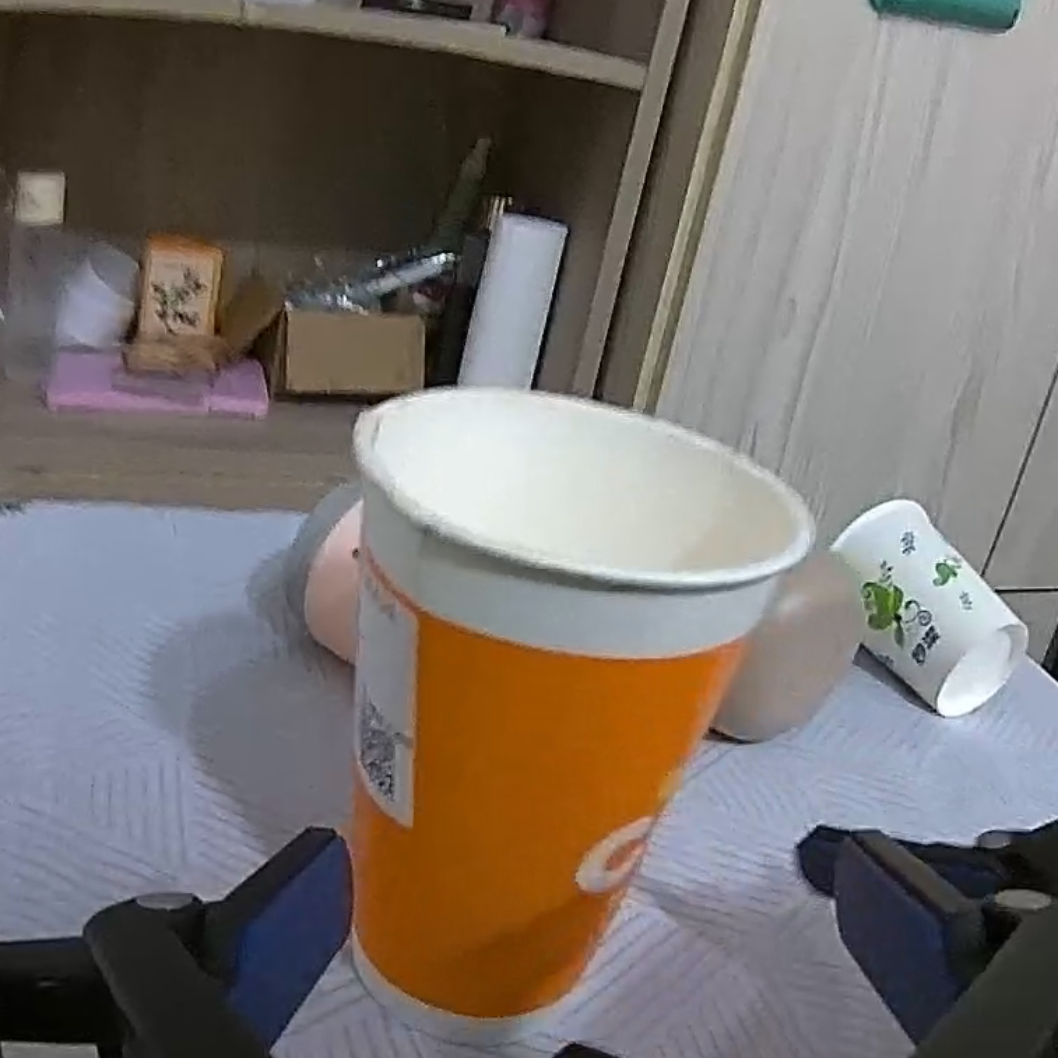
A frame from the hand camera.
- From the middle of the image, which direction, left or right, should a sideways sweep go so that it reaches the border having never met the small white cup at column 938, row 628?
a: right
b: left
- b
- If the image is revealed gradually from the bottom up, which of the wardrobe at column 923, row 274 or the small white cup at column 938, row 628 appears last?
a: the wardrobe
b: the small white cup
- a
- If the picture were mirrored horizontally, on which side of the wardrobe at column 923, row 274 would the orange paper cup at column 566, row 570 show up, right or left?
a: left
b: right
- b
- Seen from the camera, does reaching the wardrobe at column 923, row 274 from its right put the hand between the orange paper cup at column 566, row 570 and the wardrobe at column 923, row 274?
a: no
b: yes
- a
- Scanning this photo from top to bottom, which do you reach first, the wardrobe at column 923, row 274 or the small white cup at column 938, row 628?
a: the wardrobe
b: the small white cup
- a
- One statement says the small white cup at column 938, row 628 is right of the image centre; another says it is left. Which should be accepted, the second or the first?
a: the second
b: the first
- b
